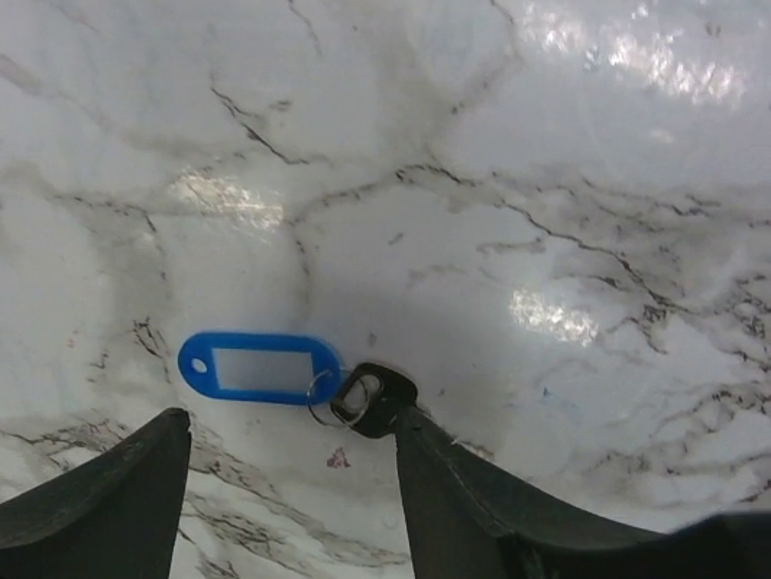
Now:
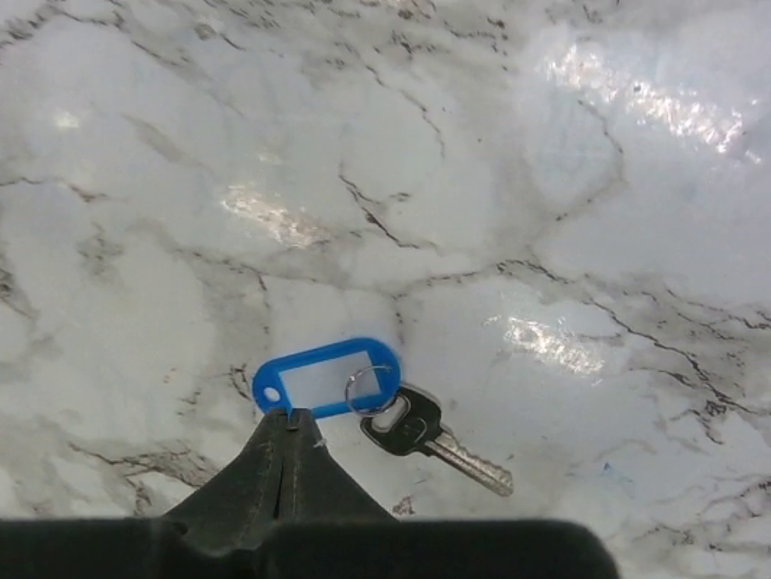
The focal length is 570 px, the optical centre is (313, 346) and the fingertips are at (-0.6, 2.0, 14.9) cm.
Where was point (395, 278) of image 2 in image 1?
[289, 201]
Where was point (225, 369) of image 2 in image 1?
[128, 325]
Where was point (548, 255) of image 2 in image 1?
[449, 155]
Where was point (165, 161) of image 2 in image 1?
[25, 95]
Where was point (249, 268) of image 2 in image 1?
[134, 208]
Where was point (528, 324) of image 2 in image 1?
[439, 238]
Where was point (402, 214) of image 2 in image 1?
[285, 126]
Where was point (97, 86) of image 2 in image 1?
out of view
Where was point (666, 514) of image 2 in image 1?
[616, 439]
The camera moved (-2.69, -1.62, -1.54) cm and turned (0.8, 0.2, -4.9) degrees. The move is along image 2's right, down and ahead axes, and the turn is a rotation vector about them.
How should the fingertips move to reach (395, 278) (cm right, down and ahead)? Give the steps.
Same point in image 1: (289, 201)
Lens distortion: small
Corrected for the turn = (289, 201) rotated by (-0.8, -0.2, 4.9) degrees = (299, 208)
Disparity in x = 299 - 395 = -96 px
Pixels from centre = 299 - 313 = -14 px
Depth = (focal length * move right - pixels from centre * move ahead) / disparity = (570 * (-2.69) - (-14) * (-1.54)) / (-96) = (-1533.3 - 21.56) / (-96) = -1554.86 / (-96) = 16.2 cm
Right of the camera = (x - centre x) * depth / focal length = (395 - 313) * 16.2 / 570 = 2.3 cm
Down from the camera = (y - centre y) * depth / focal length = (278 - 346) * 16.2 / 570 = -1.9 cm
Offset = (right, down, depth) - fingertips = (2.3, -1.9, 16.2) - (-0.6, 2.0, 14.9) = (2.9, -3.9, 1.3) cm
Would the fingertips close on that exact spot? no
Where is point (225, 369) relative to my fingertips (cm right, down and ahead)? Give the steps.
Same point in image 1: (128, 325)
Lens distortion: small
Corrected for the turn = (128, 325) rotated by (-0.8, -0.2, 4.9) degrees = (128, 317)
Disparity in x = 128 - 225 = -97 px
Pixels from centre = 128 - 313 = -185 px
Depth = (focal length * move right - pixels from centre * move ahead) / disparity = (570 * (-2.69) - (-185) * (-1.54)) / (-97) = (-1533.3 - 284.9) / (-97) = -1818.2 / (-97) = 18.7 cm
Right of the camera = (x - centre x) * depth / focal length = (225 - 313) * 18.7 / 570 = -2.9 cm
Down from the camera = (y - centre y) * depth / focal length = (369 - 346) * 18.7 / 570 = 0.8 cm
Offset = (right, down, depth) - fingertips = (-2.9, 0.8, 18.7) - (-0.6, 2.0, 14.9) = (-2.3, -1.2, 3.8) cm
Would the fingertips close on that exact spot? no
